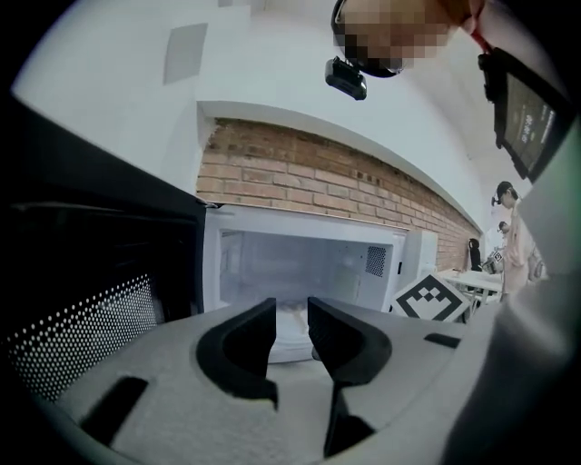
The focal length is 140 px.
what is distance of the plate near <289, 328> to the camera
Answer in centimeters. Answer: 22.7 cm.
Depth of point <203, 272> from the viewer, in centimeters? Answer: 14.3 cm.
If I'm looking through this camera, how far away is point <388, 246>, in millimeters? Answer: 219 mm.
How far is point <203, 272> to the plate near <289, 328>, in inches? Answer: 7.4 in.
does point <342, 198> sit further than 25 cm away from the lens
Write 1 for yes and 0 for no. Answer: 1
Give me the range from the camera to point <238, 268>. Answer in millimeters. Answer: 391 mm.
